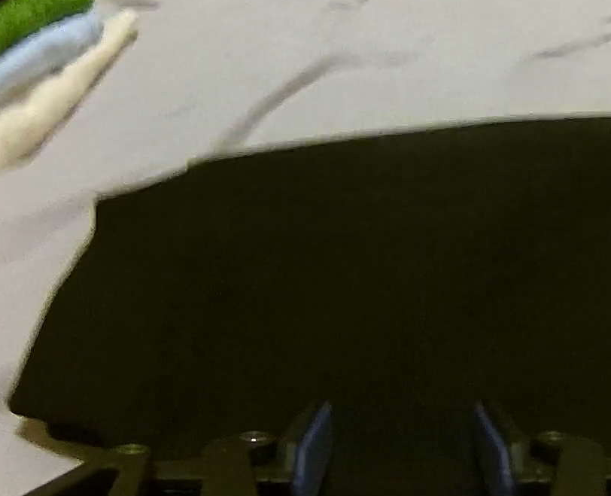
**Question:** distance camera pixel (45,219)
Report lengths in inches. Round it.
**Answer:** roughly 12 in

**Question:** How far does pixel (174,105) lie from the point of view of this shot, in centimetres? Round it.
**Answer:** roughly 41 cm

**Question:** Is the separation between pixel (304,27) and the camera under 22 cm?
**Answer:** nope

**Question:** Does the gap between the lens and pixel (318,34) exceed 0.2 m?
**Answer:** yep

